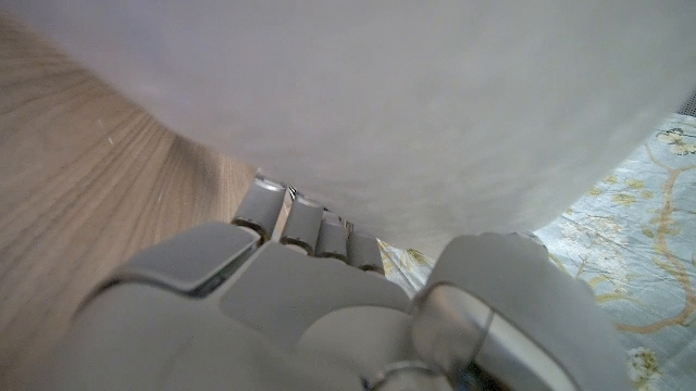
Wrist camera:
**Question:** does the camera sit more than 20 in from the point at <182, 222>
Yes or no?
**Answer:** No

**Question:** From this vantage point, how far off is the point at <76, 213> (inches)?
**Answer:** 5.3

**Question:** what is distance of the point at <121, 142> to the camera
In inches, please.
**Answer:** 8.1

